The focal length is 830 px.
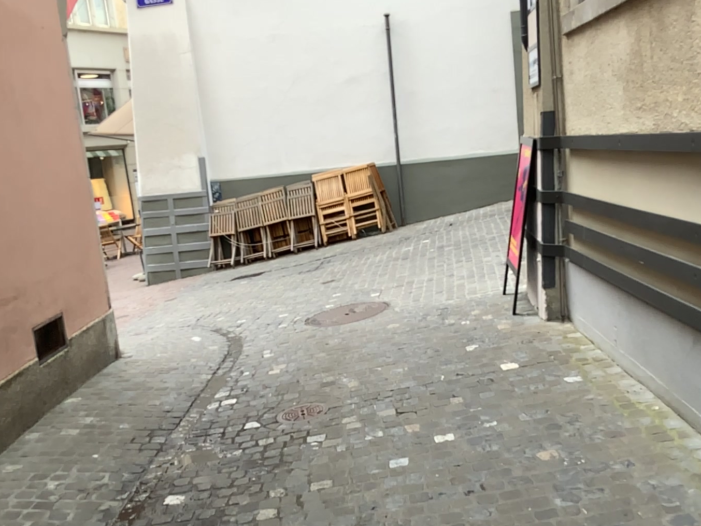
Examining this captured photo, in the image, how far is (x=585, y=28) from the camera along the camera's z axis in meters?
4.62

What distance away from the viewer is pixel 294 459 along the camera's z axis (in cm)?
408

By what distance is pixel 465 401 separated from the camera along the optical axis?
4.41m

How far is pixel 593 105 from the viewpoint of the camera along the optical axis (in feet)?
15.0

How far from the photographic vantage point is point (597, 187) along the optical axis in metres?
4.66

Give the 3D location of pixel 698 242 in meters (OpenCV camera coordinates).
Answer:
(1.42, -0.09, 3.35)

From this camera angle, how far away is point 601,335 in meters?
4.84

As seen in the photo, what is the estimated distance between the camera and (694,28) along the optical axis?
10.6 feet

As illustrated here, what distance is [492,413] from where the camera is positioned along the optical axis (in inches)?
164

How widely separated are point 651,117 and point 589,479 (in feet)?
5.47

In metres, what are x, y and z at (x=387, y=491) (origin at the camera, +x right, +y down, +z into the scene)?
(0.16, 0.98, 3.52)

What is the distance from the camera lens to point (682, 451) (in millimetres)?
3351

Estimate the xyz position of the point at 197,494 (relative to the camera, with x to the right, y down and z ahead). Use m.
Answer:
(-0.71, 1.08, 3.83)
